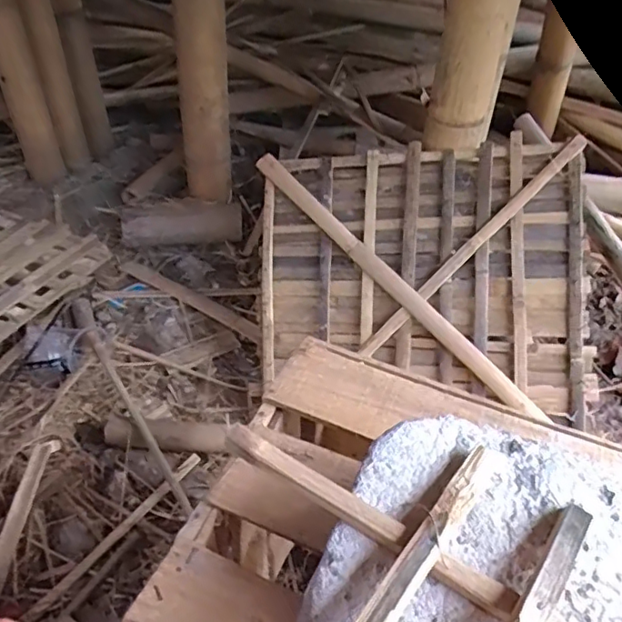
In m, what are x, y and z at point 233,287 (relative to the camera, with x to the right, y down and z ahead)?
(-0.165, -0.049, 1.226)

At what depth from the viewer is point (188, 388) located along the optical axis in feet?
3.388

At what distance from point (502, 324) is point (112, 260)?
81.8 cm

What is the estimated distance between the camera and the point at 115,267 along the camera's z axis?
4.053 ft

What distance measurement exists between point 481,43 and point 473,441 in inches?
27.13

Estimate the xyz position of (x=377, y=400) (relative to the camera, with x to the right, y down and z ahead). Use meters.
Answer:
(0.067, 0.090, 0.579)

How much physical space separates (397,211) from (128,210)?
1.994ft

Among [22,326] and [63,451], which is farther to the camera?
[22,326]

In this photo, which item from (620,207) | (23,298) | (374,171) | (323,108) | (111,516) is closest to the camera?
(111,516)

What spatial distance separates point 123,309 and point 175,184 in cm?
43.6

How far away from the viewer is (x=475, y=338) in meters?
0.896

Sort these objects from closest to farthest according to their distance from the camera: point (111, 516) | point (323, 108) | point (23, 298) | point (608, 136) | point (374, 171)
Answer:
point (111, 516) < point (374, 171) < point (23, 298) < point (323, 108) < point (608, 136)

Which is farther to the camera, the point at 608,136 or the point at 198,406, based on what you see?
the point at 608,136

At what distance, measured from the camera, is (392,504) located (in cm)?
39.2

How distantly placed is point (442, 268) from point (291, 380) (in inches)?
16.09

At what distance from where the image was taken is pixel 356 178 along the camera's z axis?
989mm

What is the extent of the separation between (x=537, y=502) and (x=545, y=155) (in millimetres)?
677

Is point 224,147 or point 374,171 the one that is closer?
point 374,171

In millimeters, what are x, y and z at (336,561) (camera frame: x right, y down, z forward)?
(16, 160, 367)

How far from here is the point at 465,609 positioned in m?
0.345

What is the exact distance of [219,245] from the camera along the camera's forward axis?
1.309m

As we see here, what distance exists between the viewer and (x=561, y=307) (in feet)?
2.897

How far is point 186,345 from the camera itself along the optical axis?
1106 mm
